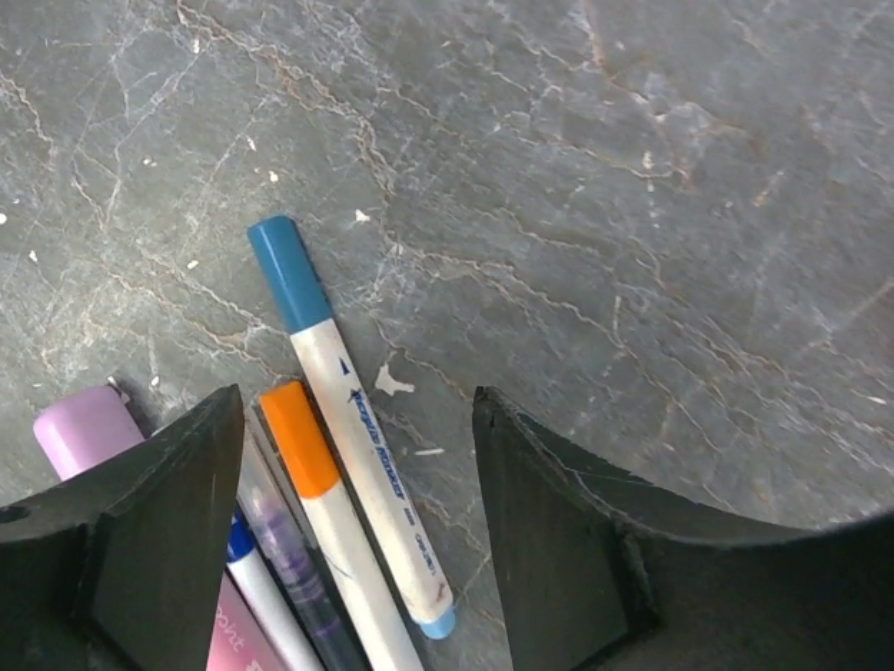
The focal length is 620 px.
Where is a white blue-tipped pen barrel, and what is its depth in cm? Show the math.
Position in the image: (335, 385)
Endpoints: (266, 220), (443, 636)
Apparent size = sqrt((443 - 266)^2 + (636 - 220)^2) = 452 px
True size ≈ 12.4 cm
Distance from the camera = focal length * true size / apparent size = 620 * 12.4 / 452 = 17.0 cm
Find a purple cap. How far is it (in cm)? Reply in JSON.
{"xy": [87, 431], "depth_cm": 15.7}
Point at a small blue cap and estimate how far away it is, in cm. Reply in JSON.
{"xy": [436, 628], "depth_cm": 17.2}
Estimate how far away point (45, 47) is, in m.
0.168
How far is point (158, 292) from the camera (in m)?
0.172
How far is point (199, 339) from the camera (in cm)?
17.3
